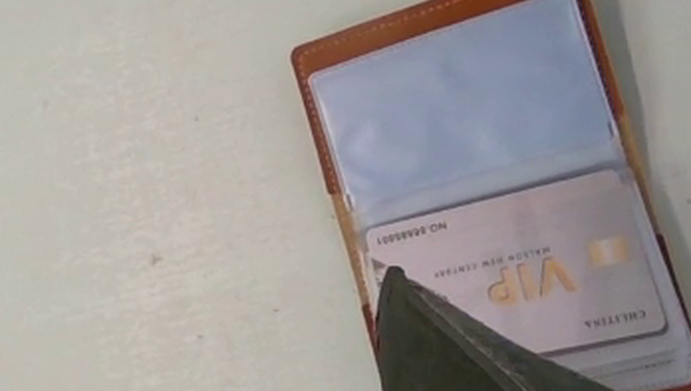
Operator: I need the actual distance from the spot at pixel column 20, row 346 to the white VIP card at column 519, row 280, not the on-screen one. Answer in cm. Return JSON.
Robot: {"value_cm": 20.6}
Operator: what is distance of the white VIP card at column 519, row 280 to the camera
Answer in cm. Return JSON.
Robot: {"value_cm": 30.3}
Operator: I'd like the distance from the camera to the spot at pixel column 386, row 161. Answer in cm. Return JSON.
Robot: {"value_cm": 31.8}
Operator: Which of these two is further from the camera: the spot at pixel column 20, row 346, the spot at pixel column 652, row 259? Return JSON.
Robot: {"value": "spot at pixel column 20, row 346"}
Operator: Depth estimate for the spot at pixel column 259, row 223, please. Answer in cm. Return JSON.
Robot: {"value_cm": 34.0}
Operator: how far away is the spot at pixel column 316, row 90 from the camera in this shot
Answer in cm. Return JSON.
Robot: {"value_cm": 32.2}
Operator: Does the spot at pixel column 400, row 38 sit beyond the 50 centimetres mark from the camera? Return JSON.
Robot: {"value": false}
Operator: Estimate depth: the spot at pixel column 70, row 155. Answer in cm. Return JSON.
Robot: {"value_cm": 35.8}
